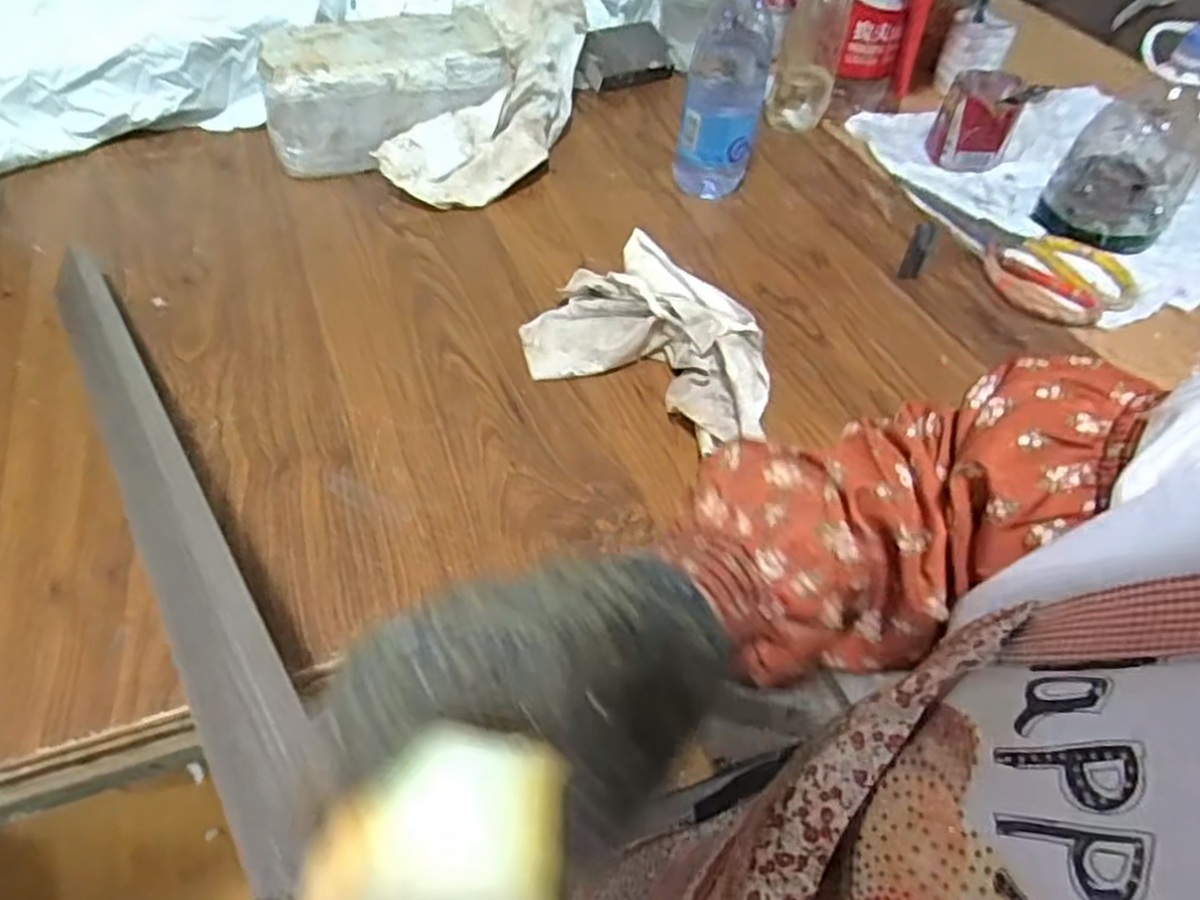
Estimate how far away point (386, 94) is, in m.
0.698
